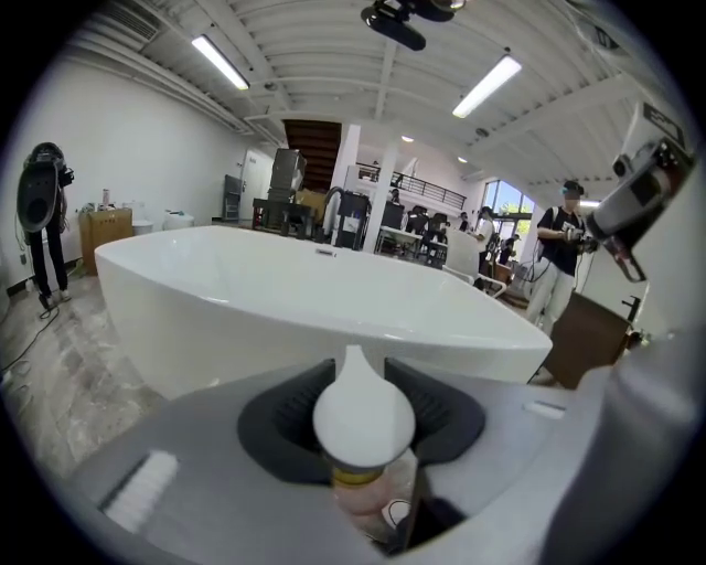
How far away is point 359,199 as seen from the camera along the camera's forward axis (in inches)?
119.44

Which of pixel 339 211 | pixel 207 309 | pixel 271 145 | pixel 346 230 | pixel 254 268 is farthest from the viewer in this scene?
pixel 271 145

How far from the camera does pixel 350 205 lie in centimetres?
306.7

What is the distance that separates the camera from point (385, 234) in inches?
114.54

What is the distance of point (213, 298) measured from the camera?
7.80 inches

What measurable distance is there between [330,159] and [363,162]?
4819 mm

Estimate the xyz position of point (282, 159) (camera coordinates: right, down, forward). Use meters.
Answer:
(-1.458, -2.426, 2.711)

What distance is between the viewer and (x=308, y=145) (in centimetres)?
315.9

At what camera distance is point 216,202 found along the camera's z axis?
9.592 feet

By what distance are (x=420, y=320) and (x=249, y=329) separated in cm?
87.7

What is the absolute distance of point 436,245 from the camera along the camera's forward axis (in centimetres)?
290.8

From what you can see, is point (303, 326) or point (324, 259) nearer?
point (303, 326)

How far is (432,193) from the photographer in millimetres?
7901

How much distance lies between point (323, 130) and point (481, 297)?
13.524 ft

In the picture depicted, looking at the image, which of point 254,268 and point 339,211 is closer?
point 254,268

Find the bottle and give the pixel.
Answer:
(363, 418)

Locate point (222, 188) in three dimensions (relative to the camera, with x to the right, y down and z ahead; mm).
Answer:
(-3115, -2169, 2939)

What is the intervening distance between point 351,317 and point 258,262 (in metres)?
0.587
